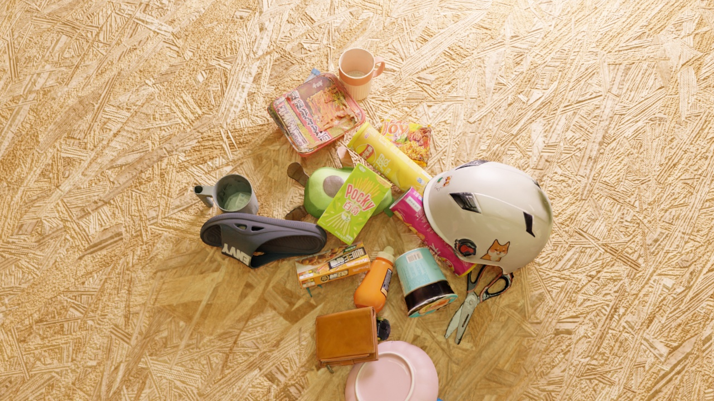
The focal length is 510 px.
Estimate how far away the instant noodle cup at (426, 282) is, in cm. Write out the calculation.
Edges: (406, 252), (435, 310)
Actual size ≈ 13.8 cm
Apparent size = sqrt((435 - 406)^2 + (310 - 252)^2) = 65 px
Depth = focal length * actual size / apparent size = 510 * 13.8 / 65 = 108.3 cm
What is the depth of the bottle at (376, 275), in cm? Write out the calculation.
Edges: (392, 248), (374, 312)
Actual size ≈ 14.1 cm
Apparent size = sqrt((392 - 374)^2 + (312 - 248)^2) = 66 px
Depth = focal length * actual size / apparent size = 510 * 14.1 / 66 = 109.0 cm
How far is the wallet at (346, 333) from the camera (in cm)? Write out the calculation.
Edges: (315, 338), (377, 338)
Actual size ≈ 12.4 cm
Apparent size = 377 - 315 = 62 px
Depth = focal length * actual size / apparent size = 510 * 12.4 / 62 = 102.0 cm
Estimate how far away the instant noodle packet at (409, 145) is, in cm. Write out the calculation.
Edges: (379, 131), (430, 143)
Actual size ≈ 12.1 cm
Apparent size = sqrt((430 - 379)^2 + (143 - 131)^2) = 52 px
Depth = focal length * actual size / apparent size = 510 * 12.1 / 52 = 118.7 cm
